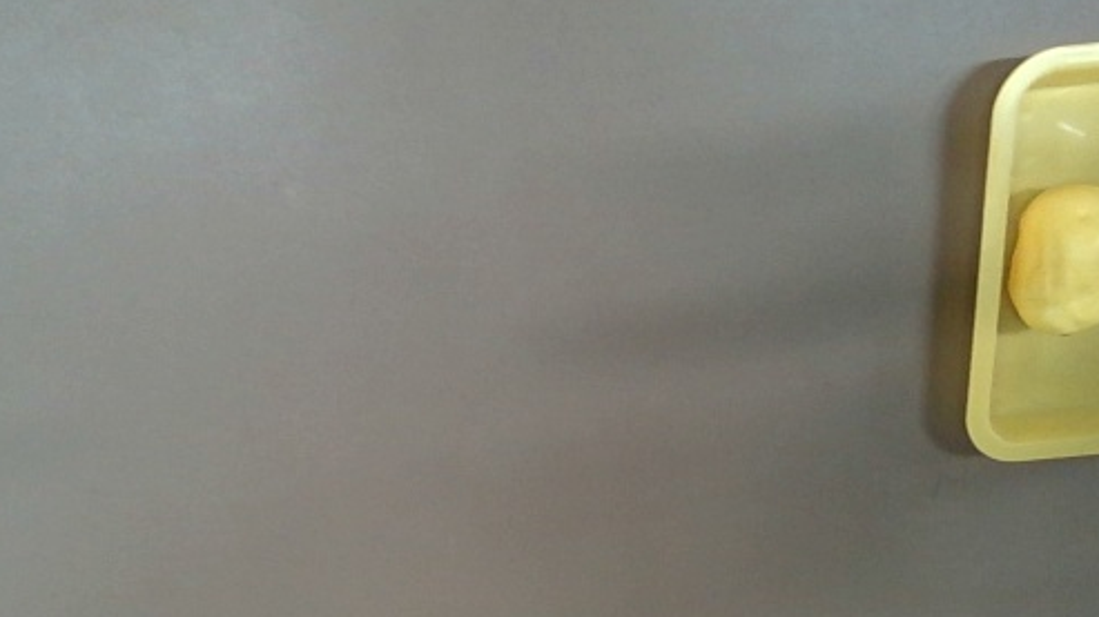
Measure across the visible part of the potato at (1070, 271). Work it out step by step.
Physical size ≈ 8.9 cm
Opposite edges: (1058, 332), (1089, 186)
Apparent size = √((1089 - 1058)² + (332 - 186)²) = 149 px
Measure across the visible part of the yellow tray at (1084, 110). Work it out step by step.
Physical size ≈ 26.2 cm
Opposite edges: (1068, 47), (1068, 455)
Apparent size = 455 - 47 = 408 px
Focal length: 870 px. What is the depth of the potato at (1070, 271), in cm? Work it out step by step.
Distance from the camera = focal length · physical size / apparent size = 870 · 8.9 / 149 = 52.0 cm
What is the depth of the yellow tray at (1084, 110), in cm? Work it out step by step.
Distance from the camera = focal length · physical size / apparent size = 870 · 26.2 / 408 = 55.9 cm
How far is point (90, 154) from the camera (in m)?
0.545
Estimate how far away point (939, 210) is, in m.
0.550
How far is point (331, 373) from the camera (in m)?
0.586
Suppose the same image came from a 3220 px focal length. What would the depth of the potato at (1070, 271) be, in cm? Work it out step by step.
Distance from the camera = focal length · physical size / apparent size = 3220 · 8.9 / 149 = 192.3 cm
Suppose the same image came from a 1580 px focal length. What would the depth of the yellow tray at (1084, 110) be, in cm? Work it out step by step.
Distance from the camera = focal length · physical size / apparent size = 1580 · 26.2 / 408 = 101.5 cm
